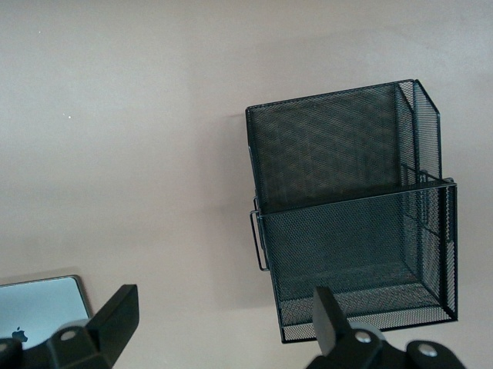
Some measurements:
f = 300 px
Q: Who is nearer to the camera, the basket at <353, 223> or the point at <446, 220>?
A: point at <446, 220>
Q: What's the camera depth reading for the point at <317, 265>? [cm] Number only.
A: 55.4
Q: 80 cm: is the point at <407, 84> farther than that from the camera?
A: No
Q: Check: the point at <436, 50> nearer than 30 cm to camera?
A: No
